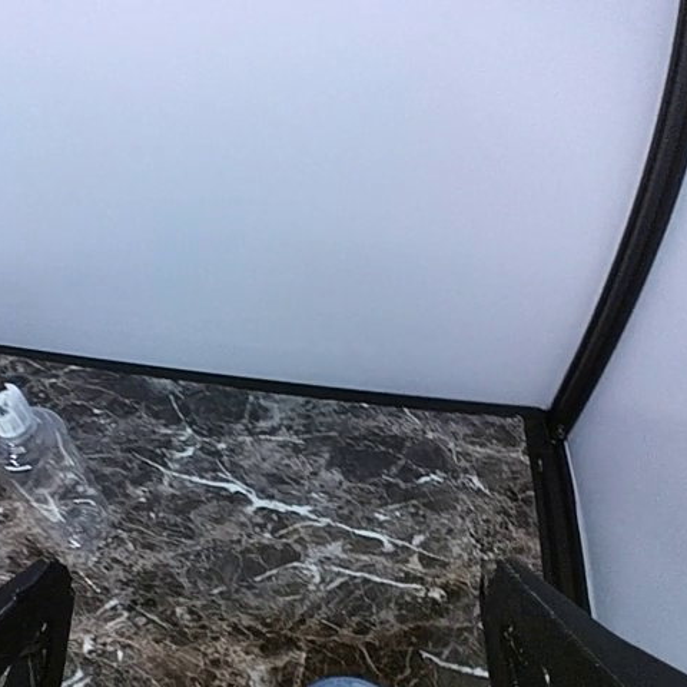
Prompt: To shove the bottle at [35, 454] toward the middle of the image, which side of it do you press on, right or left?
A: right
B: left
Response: B

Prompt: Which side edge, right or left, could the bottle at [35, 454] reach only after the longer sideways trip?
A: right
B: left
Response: A

